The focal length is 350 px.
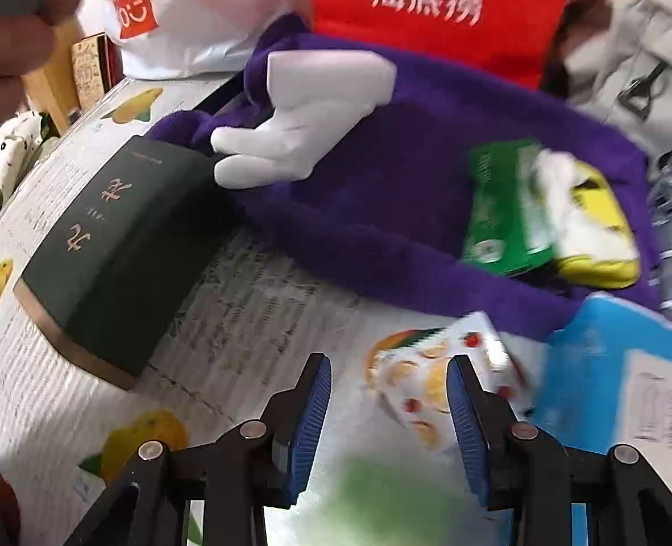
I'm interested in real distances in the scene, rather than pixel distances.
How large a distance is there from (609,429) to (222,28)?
403mm

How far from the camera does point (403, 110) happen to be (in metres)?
0.26

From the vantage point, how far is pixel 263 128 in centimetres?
19.3

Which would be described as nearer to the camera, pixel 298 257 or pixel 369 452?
pixel 369 452

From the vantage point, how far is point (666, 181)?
0.17 meters

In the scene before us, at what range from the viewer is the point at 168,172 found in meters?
0.16

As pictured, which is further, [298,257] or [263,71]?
[263,71]

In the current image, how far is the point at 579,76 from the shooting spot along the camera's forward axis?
0.22m

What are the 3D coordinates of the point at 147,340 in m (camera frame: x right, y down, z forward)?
(-0.101, 0.035, 0.164)

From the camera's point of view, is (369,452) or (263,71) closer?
(369,452)

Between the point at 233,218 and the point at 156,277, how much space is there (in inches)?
2.35

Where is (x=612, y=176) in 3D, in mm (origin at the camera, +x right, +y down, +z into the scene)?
(198, -73, 190)

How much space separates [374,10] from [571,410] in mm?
329

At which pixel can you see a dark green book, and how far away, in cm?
(109, 252), 13.6 cm

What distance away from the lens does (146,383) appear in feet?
0.55

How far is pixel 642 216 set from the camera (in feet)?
0.54

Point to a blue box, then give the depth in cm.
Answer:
(632, 388), 9.3 cm

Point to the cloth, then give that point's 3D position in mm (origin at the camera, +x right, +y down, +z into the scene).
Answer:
(410, 172), at (50, -68, 227)

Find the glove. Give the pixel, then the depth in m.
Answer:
(302, 121), 0.195 m

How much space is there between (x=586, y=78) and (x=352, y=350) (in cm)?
30.2

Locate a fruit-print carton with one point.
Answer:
(439, 377)

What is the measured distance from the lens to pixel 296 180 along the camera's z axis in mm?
203
